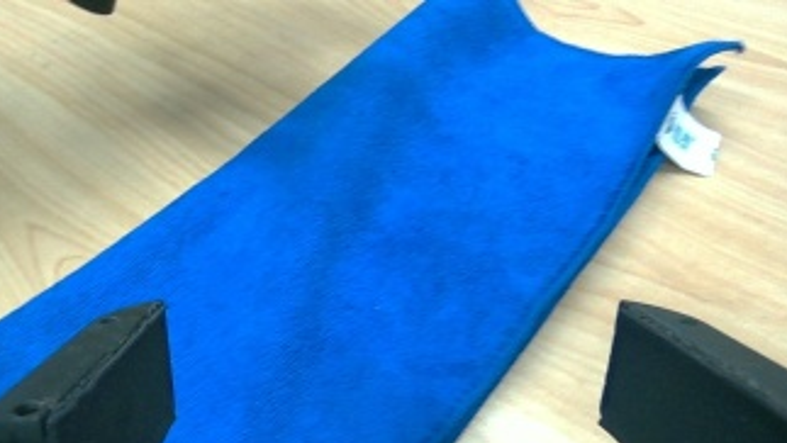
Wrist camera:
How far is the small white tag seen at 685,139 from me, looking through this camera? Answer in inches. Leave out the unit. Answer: 8.3
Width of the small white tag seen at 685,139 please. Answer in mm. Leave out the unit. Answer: 27
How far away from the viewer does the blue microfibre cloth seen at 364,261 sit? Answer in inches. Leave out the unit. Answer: 7.6
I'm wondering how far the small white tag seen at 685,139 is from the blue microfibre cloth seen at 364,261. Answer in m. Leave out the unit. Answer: 0.140
